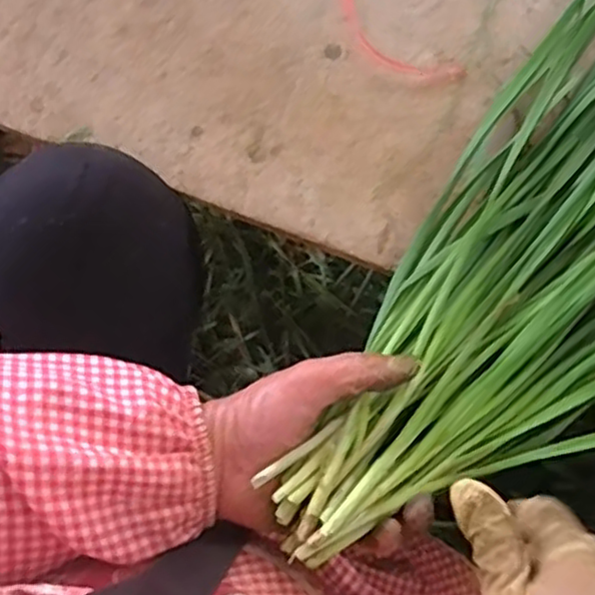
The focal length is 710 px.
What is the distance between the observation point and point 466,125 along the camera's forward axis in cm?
43.1

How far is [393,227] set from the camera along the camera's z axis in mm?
416

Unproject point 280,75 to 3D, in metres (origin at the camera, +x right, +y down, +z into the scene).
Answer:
(-0.010, -0.137, 0.437)

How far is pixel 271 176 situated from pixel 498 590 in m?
0.251

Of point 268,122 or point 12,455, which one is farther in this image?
point 268,122

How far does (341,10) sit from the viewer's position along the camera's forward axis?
446mm

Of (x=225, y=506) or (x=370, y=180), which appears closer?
(x=225, y=506)

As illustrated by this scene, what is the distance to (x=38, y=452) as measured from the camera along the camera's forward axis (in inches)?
11.44

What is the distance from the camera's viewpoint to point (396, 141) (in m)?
0.430

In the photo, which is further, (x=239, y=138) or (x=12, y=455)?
(x=239, y=138)

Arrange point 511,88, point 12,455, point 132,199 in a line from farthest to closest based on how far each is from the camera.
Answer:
point 511,88 → point 132,199 → point 12,455

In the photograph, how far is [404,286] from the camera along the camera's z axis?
0.381m

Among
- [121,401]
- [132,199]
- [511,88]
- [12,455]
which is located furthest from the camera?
[511,88]

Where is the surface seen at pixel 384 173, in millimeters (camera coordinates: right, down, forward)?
(52, -74, 424)

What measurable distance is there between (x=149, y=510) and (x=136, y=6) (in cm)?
31.2

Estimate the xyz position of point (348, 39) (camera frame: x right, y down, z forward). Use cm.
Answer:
(3.1, -16.1, 44.2)

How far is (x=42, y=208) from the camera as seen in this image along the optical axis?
34.8cm

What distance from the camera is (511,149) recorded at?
1.305ft

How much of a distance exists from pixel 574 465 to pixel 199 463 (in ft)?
1.380

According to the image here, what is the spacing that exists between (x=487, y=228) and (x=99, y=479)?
0.779 feet

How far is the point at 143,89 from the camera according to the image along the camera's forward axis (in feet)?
1.428

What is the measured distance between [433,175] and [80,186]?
20.3 cm

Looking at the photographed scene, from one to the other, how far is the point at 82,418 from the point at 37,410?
0.065ft
